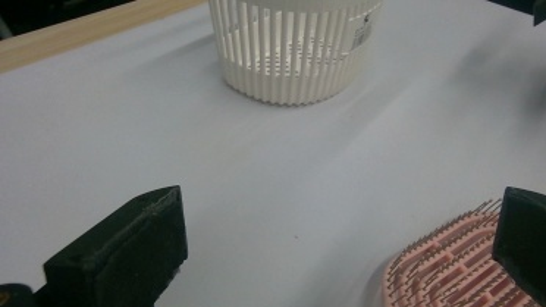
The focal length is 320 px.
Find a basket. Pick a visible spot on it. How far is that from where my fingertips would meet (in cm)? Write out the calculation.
Where the fingertips would meet: pixel (338, 197), depth ≈ 11.4 cm
Basket: pixel (294, 44), depth ≈ 22.7 cm
Ahead = object depth − fingertip depth = 22.7 − 11.4 = 11.3 cm
Right of the fingertips ≈ -2.2 cm
Down from the fingertips ≈ -10.2 cm
Distance = √(ahead² + right² + down²) = √(11.3² + (-2.2)² + (-10.2)²) = 15.4 cm
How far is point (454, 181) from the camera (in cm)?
24.7
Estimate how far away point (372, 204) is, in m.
0.224
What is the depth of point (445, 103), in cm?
31.2
